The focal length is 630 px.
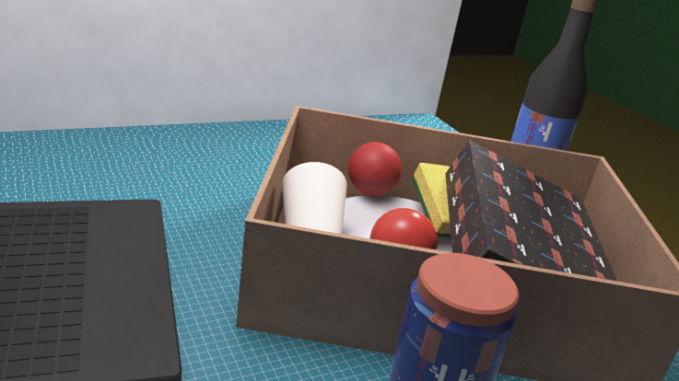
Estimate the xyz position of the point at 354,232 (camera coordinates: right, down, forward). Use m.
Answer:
(0.017, 0.049, 0.732)

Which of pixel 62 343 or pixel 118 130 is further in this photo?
pixel 118 130

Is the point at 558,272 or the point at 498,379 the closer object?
the point at 558,272

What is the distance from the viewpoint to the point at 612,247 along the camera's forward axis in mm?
723

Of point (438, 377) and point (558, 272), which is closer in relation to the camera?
point (438, 377)

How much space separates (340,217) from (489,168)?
0.603ft

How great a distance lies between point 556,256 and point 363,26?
591mm

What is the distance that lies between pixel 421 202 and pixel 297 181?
0.172 m

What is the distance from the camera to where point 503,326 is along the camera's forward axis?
45.9 cm

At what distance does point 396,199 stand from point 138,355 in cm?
37.4

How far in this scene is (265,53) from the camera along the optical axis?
3.305ft

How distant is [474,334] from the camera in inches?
17.69

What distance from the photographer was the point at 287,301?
0.579 m

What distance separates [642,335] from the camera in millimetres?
562

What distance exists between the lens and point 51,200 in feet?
2.453

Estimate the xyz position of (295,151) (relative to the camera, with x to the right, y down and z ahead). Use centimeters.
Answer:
(-5.9, -5.2, 83.3)

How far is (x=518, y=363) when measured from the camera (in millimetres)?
589
